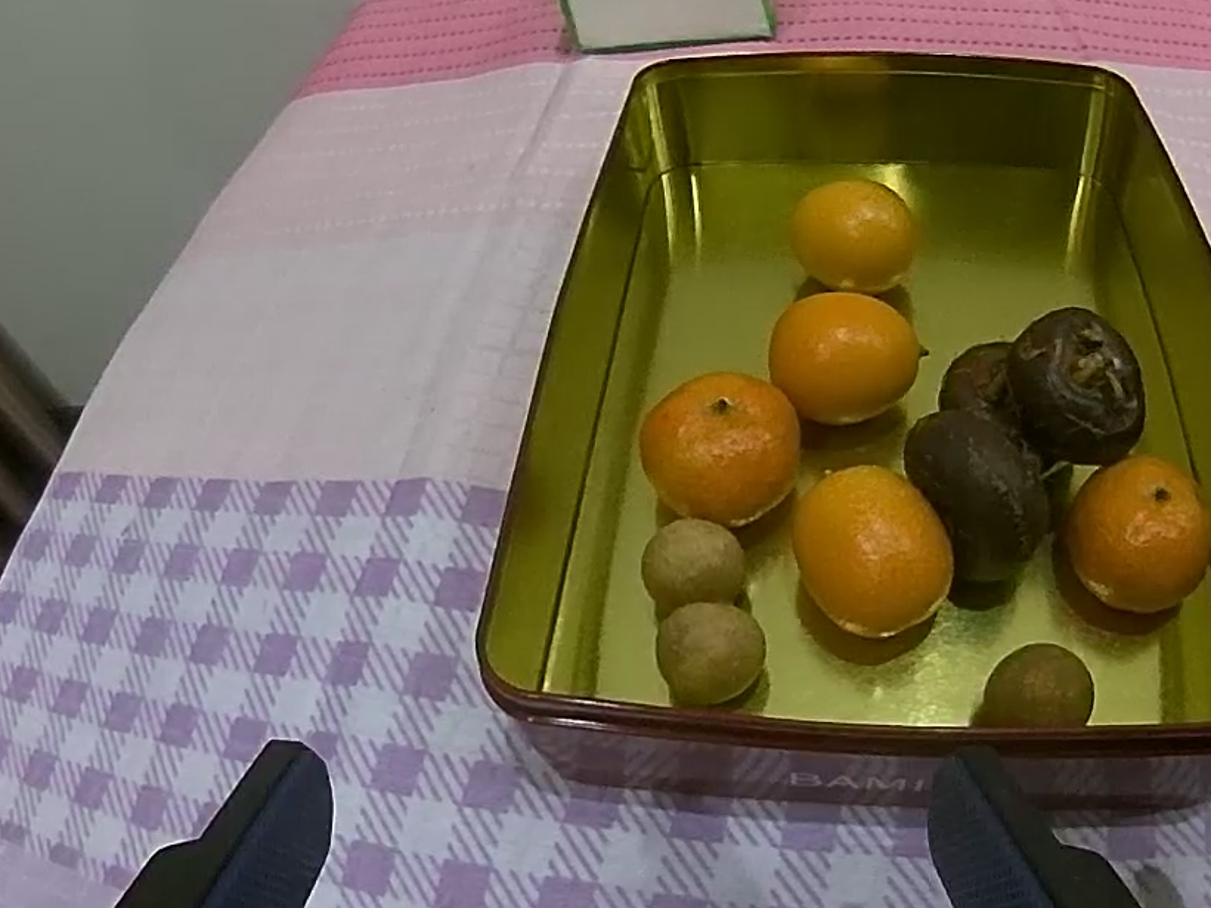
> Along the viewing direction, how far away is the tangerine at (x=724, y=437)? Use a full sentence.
Along the camera's viewing axis, the tangerine at (x=724, y=437) is 22 centimetres out.
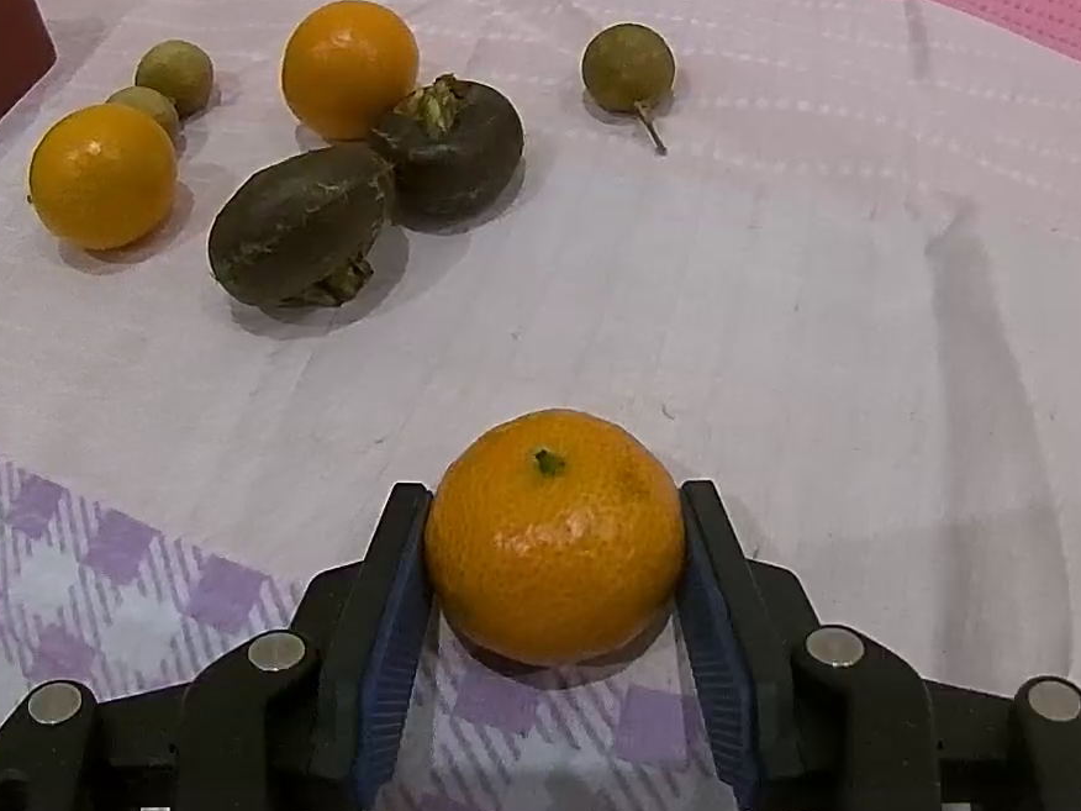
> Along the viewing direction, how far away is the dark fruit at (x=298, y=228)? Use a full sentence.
Along the camera's viewing axis, the dark fruit at (x=298, y=228) is 14 centimetres out.
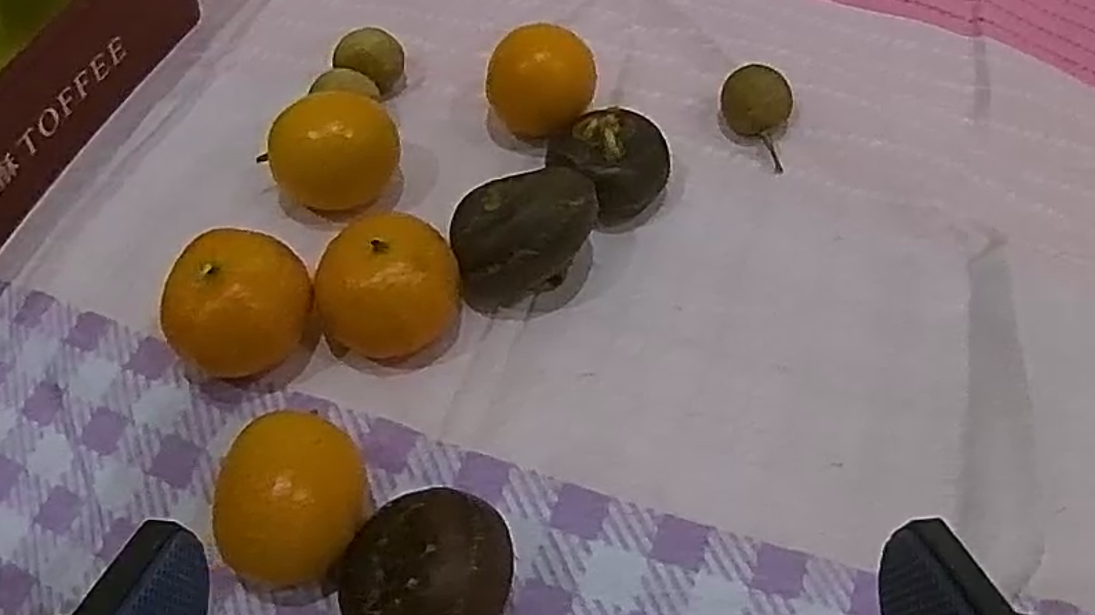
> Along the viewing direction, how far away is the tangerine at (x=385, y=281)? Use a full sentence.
Along the camera's viewing axis, the tangerine at (x=385, y=281) is 21 centimetres out.
